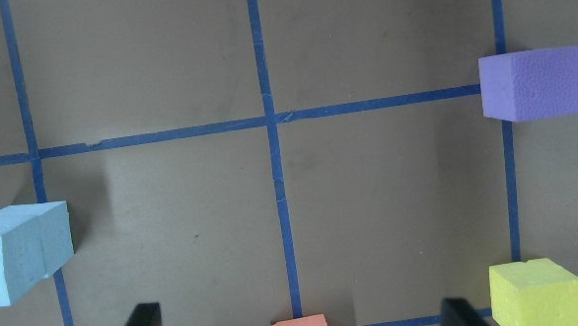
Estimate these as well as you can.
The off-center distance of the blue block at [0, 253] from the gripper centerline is 22.4 centimetres left.
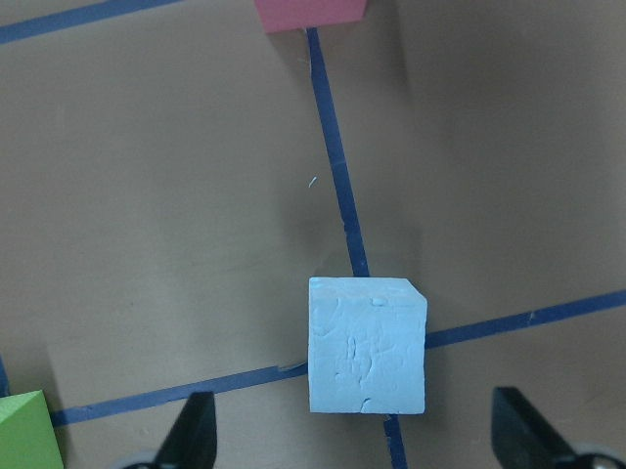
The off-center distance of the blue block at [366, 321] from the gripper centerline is 1.3 centimetres right.
